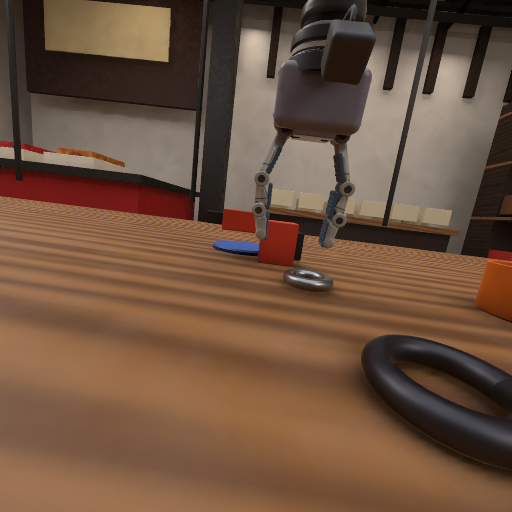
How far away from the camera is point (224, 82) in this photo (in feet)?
9.392

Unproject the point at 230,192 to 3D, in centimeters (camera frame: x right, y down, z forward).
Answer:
(-42.2, -105.2, 391.6)

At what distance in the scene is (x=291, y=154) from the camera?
3757 millimetres

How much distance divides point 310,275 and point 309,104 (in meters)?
0.183

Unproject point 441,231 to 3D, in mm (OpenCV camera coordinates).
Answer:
(2103, -278, 2680)

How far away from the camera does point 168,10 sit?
3.212 meters

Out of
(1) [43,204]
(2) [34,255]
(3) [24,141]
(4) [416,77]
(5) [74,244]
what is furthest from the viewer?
(3) [24,141]

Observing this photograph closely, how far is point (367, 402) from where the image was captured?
0.107 meters

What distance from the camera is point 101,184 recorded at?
196.4cm

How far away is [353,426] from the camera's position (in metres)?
0.093

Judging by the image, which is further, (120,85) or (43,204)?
(120,85)

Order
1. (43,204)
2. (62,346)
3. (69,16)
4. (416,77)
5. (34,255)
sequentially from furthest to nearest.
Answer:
1. (69,16)
2. (416,77)
3. (43,204)
4. (34,255)
5. (62,346)

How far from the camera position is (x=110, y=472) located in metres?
0.068

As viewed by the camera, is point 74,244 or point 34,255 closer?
point 34,255

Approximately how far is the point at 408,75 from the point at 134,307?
4.852 m

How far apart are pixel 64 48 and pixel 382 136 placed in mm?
4817

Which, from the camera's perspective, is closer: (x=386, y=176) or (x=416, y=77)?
(x=416, y=77)

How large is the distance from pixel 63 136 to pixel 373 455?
5.420m

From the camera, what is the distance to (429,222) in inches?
104.01

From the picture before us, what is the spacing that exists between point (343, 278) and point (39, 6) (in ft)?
18.462

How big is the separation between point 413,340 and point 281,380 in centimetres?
8.5

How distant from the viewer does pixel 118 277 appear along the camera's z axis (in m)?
0.229

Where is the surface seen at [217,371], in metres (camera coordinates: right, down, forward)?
(-0.019, 0.056, 0.115)
